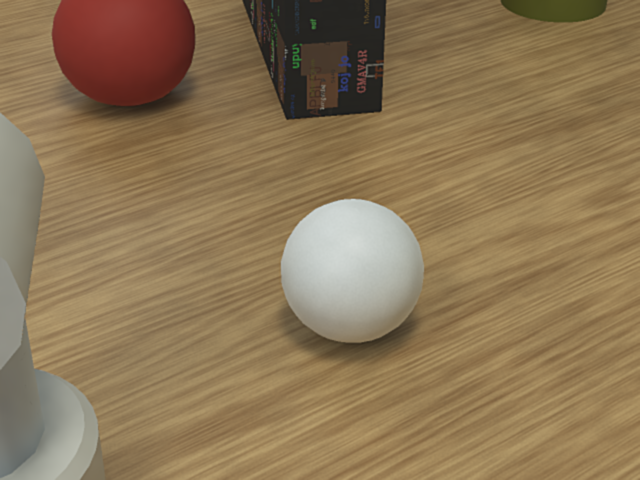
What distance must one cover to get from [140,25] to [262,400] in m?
0.247

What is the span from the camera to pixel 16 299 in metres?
0.281

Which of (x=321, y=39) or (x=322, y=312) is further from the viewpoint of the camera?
(x=321, y=39)

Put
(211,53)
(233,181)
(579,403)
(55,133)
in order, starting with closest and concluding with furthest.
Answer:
(579,403) → (233,181) → (55,133) → (211,53)

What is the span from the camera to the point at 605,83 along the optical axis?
2.134 feet

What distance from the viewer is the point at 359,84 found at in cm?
60.4

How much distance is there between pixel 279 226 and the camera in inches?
20.32

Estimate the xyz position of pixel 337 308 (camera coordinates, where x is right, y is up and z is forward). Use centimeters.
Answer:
(0.7, -2.6, 41.2)

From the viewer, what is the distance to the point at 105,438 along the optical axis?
396mm

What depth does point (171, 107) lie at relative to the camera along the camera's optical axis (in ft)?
2.033

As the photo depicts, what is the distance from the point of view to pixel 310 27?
1.903 ft

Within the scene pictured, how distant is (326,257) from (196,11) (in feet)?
1.239

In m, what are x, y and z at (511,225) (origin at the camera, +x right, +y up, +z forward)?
(0.090, 0.007, 0.518)

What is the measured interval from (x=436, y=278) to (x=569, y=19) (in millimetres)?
317

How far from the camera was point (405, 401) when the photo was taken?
0.414 metres

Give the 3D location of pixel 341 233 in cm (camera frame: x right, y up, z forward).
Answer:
(0.8, 0.2, 41.2)

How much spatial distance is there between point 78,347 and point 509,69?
1.125 ft

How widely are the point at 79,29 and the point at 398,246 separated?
251mm

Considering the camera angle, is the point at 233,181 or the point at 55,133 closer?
the point at 233,181

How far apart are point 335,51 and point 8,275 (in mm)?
343

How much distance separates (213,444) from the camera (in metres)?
0.394

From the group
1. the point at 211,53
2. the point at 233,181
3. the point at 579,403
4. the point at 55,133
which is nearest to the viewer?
the point at 579,403
